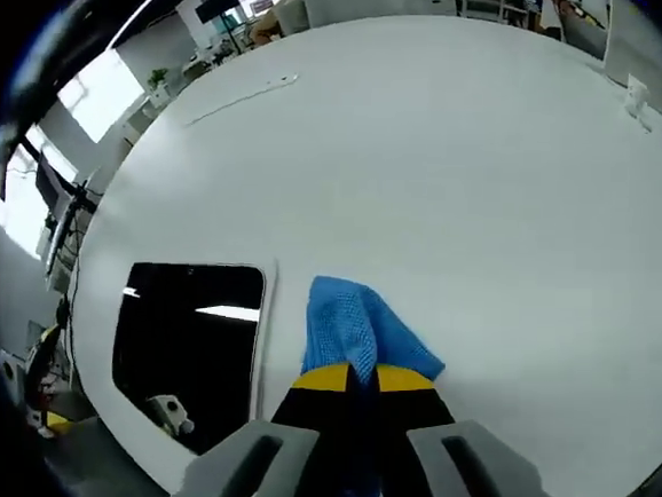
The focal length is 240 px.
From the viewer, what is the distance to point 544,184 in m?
0.133

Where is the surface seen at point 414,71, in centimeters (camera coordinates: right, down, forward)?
(10.6, -24.3, 24.8)

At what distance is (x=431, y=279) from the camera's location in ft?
0.429

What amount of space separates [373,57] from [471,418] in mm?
452

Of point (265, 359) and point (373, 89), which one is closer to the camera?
point (265, 359)

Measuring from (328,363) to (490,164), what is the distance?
0.186m

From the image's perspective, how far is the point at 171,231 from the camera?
0.728 feet

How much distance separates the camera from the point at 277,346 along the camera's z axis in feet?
0.448

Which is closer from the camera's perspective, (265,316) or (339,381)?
(339,381)

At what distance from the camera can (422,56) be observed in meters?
0.270

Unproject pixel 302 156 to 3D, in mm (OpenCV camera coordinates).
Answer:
(-27, -84, 209)

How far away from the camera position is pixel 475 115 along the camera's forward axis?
184 millimetres

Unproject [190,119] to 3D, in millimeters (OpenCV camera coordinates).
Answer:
(-295, -267, 386)

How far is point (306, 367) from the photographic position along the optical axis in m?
0.119

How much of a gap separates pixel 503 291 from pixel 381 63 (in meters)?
0.346

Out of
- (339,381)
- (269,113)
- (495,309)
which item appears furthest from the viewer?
(269,113)

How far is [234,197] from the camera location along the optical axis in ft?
0.690

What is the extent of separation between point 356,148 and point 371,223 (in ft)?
0.264

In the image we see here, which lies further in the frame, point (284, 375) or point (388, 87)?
point (388, 87)

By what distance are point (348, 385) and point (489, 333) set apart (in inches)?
3.34

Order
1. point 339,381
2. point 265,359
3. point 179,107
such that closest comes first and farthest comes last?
point 339,381, point 265,359, point 179,107

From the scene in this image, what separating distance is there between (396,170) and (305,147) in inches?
3.67

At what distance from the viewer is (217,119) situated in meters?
0.328
